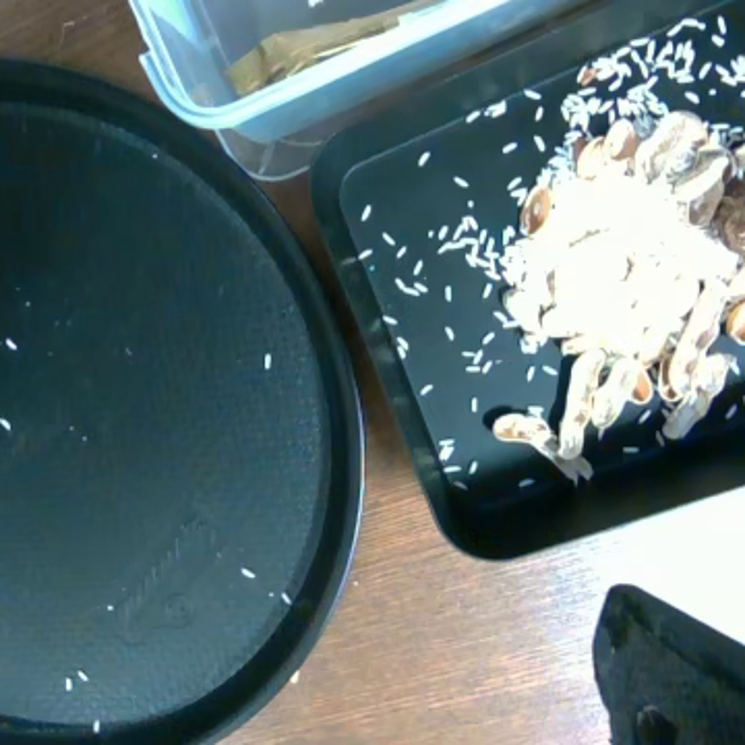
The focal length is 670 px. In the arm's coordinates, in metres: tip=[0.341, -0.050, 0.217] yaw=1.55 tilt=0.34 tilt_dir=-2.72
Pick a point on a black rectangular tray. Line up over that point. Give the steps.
Black rectangular tray: at (501, 518)
Where the gripper would land: (345, 390)
Error right in the picture ≈ 0.071 m
Error up in the picture ≈ -0.058 m
Picture right, in the arm's axes = (cos(yaw), sin(yaw)) = (cos(1.55), sin(1.55)) = (0.021, 1.000)
Picture up, in the arm's axes = (-sin(yaw), cos(yaw)) = (-1.000, 0.021)
Move = error right * picture right + error up * picture up = 0.071 * (0.021, 1.000) + (-0.058) * (-1.000, 0.021) = (0.059, 0.070) m
Target = tip + move = (0.341, -0.050) + (0.059, 0.070) = (0.400, 0.020) m
Length of the move = sqrt(0.059^2 + 0.070^2) = 0.092 m
Lined up to begin with (within 0.02 m)? 0.092 >= 0.02, so no
